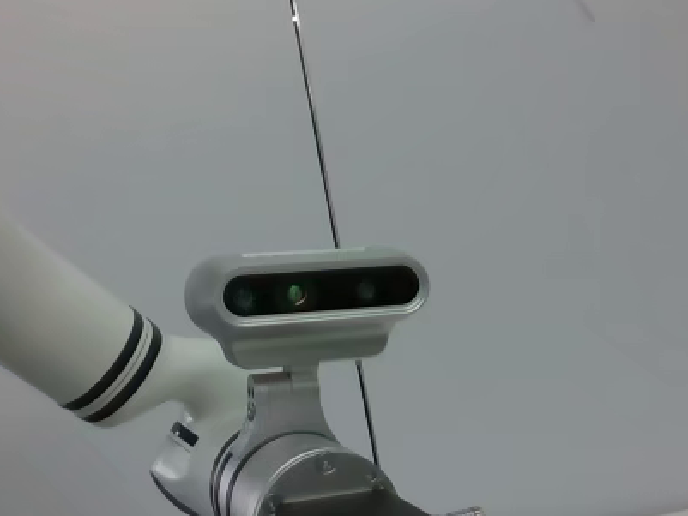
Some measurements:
the spot at pixel column 59, row 218 z distance from camera = 31.7 inches.
depth reading for the spot at pixel column 582, row 263 = 33.4 inches.
distance the spot at pixel column 302, row 160 to the spot at pixel column 223, row 81 = 3.4 inches.
